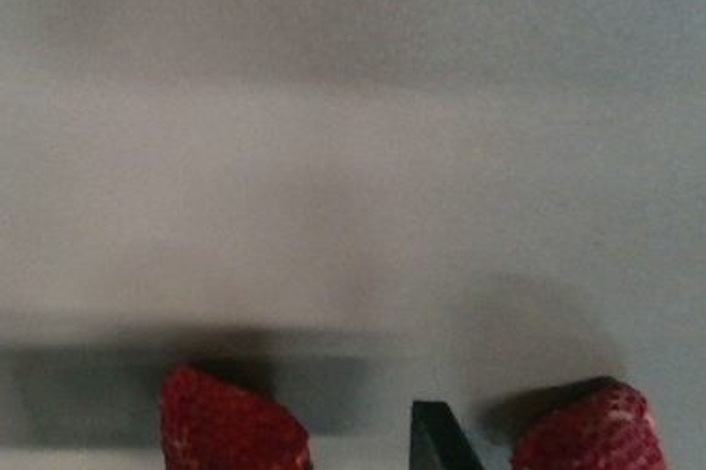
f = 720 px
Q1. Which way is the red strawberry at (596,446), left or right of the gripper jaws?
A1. Hmm, right.

